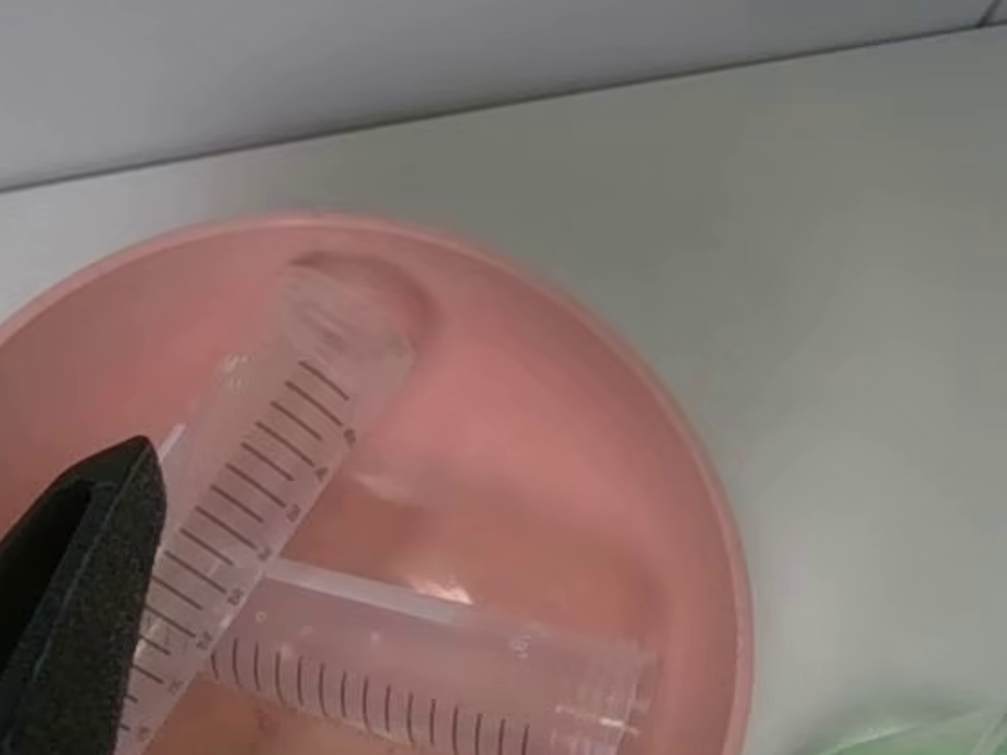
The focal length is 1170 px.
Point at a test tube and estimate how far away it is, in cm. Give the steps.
Location: (454, 681)
Opposite edges: (411, 745), (456, 604)
Size in the image = sqrt((456 - 411)^2 + (745 - 604)^2) = 148 px
Real size: about 3.3 cm
Distance from the camera = focal length * real size / size in the image = 1170 * 3.3 / 148 = 26.1 cm
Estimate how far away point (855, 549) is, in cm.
29.6
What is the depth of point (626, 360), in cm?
21.6
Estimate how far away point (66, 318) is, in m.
0.214
